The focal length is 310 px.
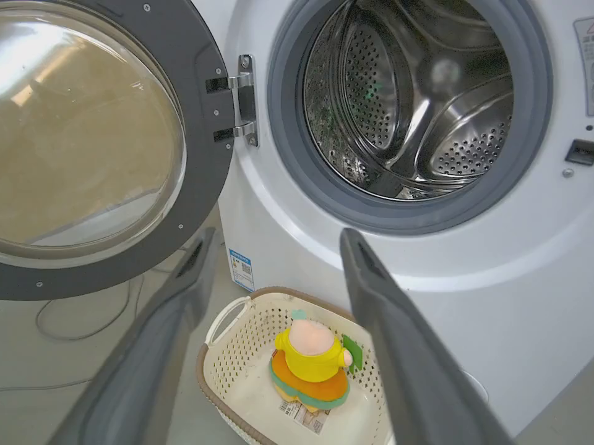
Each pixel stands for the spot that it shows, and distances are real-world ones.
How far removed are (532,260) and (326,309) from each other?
0.315m

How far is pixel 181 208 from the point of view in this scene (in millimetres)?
463

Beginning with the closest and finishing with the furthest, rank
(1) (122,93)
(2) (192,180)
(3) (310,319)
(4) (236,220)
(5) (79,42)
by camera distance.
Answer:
(5) (79,42)
(1) (122,93)
(2) (192,180)
(3) (310,319)
(4) (236,220)

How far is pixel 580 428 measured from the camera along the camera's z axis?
525 millimetres

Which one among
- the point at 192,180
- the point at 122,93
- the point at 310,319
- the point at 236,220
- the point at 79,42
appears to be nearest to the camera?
the point at 79,42

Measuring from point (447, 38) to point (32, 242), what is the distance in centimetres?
77.1

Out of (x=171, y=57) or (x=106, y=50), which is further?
(x=171, y=57)

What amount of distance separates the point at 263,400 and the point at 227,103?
0.521 meters

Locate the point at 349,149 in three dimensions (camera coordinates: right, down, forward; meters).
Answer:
(0.135, -0.186, 0.790)

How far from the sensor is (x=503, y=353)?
1.352 feet

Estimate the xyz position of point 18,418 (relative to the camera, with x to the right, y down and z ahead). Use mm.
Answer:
(-518, 368, 503)

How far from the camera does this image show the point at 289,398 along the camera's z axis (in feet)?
1.791

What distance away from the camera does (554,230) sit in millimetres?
327

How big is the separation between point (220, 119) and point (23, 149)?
24.5cm

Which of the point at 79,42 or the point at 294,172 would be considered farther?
the point at 294,172

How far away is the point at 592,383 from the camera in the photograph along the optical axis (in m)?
0.590

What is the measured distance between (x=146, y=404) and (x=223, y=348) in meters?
0.508

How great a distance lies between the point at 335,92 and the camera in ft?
2.536

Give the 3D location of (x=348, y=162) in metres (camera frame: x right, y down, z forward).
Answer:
(0.126, -0.148, 0.765)

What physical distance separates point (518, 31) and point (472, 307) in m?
0.312

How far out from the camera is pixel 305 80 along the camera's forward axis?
0.461 metres

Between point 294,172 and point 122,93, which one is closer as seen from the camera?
point 122,93

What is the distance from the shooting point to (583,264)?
12.24 inches
